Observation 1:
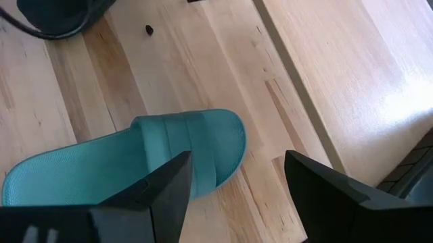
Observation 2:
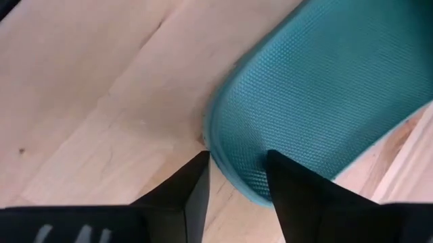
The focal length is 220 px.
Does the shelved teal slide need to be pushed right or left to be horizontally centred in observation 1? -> Right.
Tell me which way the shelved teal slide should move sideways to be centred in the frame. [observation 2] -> Left.
